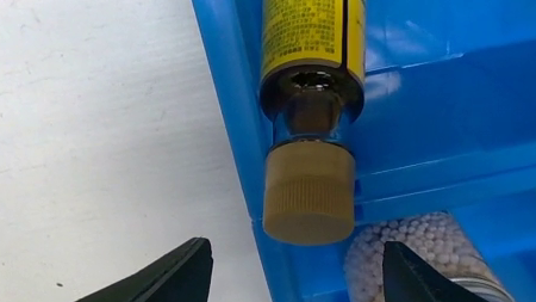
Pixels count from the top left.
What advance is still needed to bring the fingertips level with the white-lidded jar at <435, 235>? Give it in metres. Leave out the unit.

0.024

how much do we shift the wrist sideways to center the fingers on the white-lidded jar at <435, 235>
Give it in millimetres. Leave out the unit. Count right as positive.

54

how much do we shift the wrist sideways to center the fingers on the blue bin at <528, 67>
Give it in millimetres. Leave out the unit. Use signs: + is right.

113

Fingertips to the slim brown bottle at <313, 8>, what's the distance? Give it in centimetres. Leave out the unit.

8.2

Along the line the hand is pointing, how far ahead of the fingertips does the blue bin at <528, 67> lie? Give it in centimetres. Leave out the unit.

11.6

